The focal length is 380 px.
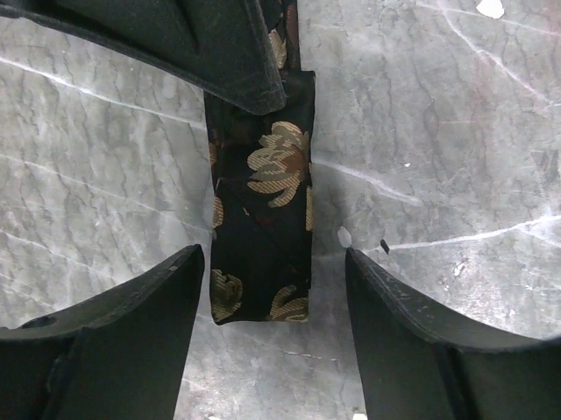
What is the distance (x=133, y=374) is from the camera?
86 millimetres

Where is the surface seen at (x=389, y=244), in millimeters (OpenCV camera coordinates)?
(44, 14, 151)

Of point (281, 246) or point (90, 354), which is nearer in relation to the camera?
point (90, 354)

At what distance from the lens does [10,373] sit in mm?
51

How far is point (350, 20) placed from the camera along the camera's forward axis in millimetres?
153

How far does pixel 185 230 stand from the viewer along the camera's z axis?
164 mm

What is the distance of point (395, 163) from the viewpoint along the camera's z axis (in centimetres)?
15.1

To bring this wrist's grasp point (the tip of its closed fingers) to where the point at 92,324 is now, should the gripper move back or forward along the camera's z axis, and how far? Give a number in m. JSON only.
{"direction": "back", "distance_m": 0.074}

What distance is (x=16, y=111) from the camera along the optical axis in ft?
0.576

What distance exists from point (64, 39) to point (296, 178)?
0.128 metres

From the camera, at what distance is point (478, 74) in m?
0.146

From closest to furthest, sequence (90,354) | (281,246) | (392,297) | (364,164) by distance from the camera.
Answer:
1. (90,354)
2. (392,297)
3. (281,246)
4. (364,164)

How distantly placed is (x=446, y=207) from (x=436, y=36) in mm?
68

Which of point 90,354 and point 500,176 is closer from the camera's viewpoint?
point 90,354

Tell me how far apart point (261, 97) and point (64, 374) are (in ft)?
0.345

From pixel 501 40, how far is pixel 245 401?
0.180m

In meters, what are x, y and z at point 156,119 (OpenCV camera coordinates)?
(-0.054, -0.039, 0.165)

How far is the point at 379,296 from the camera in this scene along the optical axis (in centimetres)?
9.6

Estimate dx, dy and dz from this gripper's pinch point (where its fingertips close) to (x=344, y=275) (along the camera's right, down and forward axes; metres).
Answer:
(0.029, 0.008, 0.004)

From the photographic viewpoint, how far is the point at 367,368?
0.111 m

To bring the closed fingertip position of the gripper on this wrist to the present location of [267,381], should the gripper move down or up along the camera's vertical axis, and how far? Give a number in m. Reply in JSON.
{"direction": "down", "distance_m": 0.054}

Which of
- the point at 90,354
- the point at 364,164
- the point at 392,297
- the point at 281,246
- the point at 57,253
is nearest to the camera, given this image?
the point at 90,354

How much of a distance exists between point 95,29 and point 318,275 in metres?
0.115

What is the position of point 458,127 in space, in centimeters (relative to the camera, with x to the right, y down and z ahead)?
(7.0, -3.3, 14.7)

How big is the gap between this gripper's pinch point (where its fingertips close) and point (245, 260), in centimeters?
2.0

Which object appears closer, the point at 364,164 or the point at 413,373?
the point at 413,373
